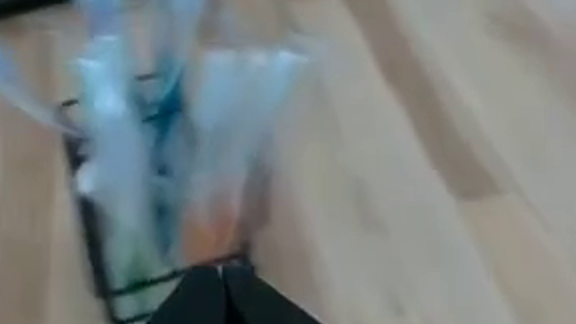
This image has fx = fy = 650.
> Which sits closer to the camera, pixel (367,257) or pixel (395,145), in this frame?
Pixel (367,257) is nearer the lens.
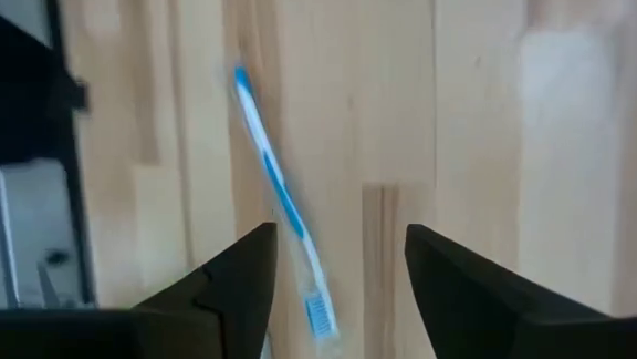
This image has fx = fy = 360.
> Which sits closer to the camera, pixel (21,126) or pixel (626,253), in this frame?
Pixel (626,253) is nearer the lens.
